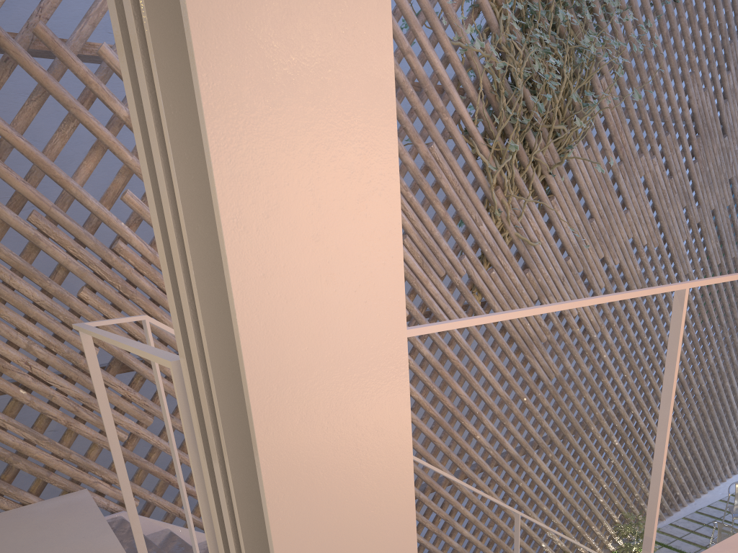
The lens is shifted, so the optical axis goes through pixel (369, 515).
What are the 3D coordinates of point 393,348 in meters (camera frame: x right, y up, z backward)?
(0.02, 0.14, -0.50)

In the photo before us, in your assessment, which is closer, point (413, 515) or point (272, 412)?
point (272, 412)

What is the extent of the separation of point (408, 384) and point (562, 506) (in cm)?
304

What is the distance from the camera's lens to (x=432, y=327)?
2.08 ft

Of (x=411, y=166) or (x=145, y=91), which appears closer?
(x=145, y=91)

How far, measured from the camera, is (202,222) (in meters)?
0.46

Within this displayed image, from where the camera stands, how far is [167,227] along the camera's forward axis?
48cm

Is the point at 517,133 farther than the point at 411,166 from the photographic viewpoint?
Yes

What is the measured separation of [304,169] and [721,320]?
447cm

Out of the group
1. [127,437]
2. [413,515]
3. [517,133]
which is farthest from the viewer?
[517,133]

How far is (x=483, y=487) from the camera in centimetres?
286

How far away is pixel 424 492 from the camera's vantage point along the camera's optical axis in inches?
107

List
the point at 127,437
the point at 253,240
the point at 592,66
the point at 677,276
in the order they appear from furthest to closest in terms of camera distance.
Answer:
the point at 677,276, the point at 592,66, the point at 127,437, the point at 253,240

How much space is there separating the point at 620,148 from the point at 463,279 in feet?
4.79

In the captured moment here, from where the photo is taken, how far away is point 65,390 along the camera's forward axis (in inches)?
63.0

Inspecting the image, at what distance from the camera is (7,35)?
1.33 metres

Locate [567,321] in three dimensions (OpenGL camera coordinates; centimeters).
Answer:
(99, 96, -295)

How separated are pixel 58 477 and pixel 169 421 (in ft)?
2.10

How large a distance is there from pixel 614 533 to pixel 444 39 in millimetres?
2857

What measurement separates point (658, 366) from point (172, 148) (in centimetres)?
376

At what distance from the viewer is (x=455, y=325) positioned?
2.13 feet

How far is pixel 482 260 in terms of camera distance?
251 centimetres

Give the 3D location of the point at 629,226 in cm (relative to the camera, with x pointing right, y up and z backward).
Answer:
(134, 148, -304)
